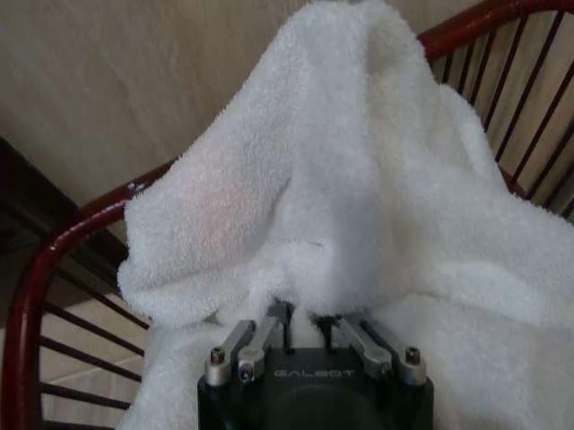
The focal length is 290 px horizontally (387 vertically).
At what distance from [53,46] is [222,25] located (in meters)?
0.121

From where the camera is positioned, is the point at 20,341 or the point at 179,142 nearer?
the point at 20,341

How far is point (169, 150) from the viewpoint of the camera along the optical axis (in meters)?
0.274

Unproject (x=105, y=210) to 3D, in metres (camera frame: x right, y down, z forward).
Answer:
(-0.133, -0.005, 0.208)

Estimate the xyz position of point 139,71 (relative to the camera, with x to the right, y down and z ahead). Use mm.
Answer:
(-119, -88, 227)

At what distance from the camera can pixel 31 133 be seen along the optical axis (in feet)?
0.810

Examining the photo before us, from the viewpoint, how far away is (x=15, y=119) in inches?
9.37

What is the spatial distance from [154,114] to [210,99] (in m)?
0.051

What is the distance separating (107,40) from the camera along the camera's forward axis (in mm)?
210

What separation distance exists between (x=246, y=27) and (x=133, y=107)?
0.361 feet

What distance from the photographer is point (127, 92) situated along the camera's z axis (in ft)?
0.777

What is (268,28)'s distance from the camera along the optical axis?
0.705 ft

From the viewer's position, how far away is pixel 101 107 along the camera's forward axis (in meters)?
0.242

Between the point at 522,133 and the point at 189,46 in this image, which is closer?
the point at 189,46

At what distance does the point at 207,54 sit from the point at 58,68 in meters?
0.111

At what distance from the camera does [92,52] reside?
0.701 feet

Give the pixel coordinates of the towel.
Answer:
(359,206)

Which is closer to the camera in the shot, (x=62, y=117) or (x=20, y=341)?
(x=20, y=341)
